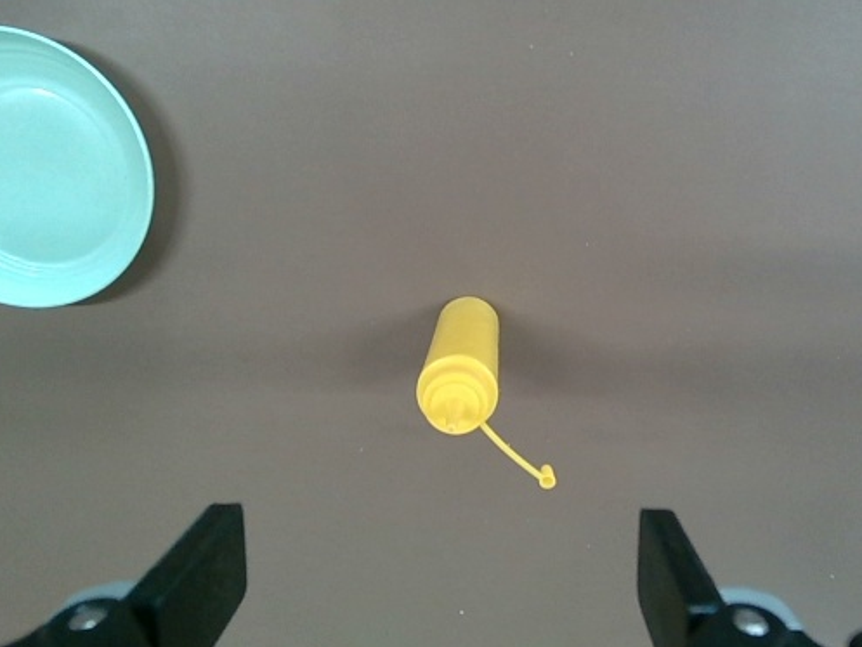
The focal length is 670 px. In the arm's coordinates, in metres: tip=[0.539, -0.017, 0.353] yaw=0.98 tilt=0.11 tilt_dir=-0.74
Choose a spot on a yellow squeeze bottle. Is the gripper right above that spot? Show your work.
Yellow squeeze bottle: pixel (458, 384)
Going straight down, the gripper lands at: (480, 252)
Offset right in the image ≈ -0.009 m
Offset up in the image ≈ -0.046 m
Image right, in the arm's axes = (cos(yaw), sin(yaw)) = (cos(0.98), sin(0.98)) = (0.557, 0.830)
Image up, in the arm's axes = (-sin(yaw), cos(yaw)) = (-0.830, 0.557)
Move = offset right · image right + offset up · image up = -0.009 · (0.557, 0.830) + (-0.046) · (-0.830, 0.557) = (0.033, -0.033) m
Target = tip + move = (0.539, -0.017) + (0.033, -0.033) = (0.572, -0.050) m
Length of the move = √(0.033² + (-0.033)²) = 0.047 m
Lined up (within 0.02 m)? 0.047 ≥ 0.02, so no
